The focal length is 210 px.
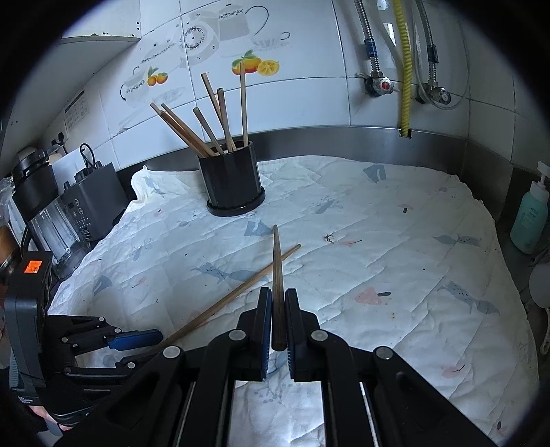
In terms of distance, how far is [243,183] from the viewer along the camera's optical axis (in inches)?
13.59

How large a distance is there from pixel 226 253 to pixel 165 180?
0.340 metres

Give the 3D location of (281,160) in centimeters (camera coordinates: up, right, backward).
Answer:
(16.3, 1.1, -42.5)

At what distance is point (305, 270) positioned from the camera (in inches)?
9.33

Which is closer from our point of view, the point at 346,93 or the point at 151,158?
the point at 346,93

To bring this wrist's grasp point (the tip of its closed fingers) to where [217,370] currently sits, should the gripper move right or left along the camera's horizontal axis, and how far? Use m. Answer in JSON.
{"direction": "left", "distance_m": 0.020}

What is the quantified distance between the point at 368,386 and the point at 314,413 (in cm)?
9.5

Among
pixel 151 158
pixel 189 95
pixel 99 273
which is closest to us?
pixel 99 273

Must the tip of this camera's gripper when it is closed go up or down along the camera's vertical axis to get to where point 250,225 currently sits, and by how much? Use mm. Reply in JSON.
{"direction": "up", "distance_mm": 55}

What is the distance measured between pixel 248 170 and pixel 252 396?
31.8 centimetres

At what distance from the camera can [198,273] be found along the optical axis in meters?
0.257

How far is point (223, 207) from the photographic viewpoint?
365mm

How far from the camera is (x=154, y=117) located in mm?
411

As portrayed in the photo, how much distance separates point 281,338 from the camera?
0.314ft

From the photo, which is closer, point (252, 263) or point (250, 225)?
point (252, 263)

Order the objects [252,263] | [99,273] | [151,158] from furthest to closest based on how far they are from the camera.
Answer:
1. [151,158]
2. [99,273]
3. [252,263]

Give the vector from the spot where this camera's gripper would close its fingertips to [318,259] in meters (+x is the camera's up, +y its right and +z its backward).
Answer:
(0.010, 0.049, -0.118)

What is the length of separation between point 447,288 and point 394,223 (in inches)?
5.25

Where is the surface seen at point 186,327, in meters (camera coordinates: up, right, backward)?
(-0.093, -0.093, -0.190)

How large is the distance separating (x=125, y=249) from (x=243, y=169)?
26.9 centimetres

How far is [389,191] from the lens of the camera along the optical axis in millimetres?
346

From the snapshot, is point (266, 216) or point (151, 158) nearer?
point (266, 216)

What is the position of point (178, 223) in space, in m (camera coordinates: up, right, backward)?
(0.027, -0.186, -0.372)

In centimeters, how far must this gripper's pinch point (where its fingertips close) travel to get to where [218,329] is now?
9.8

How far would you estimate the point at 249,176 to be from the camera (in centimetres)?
34.8

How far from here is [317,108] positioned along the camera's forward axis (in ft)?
1.225

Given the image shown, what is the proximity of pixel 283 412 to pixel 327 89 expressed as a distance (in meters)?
0.499
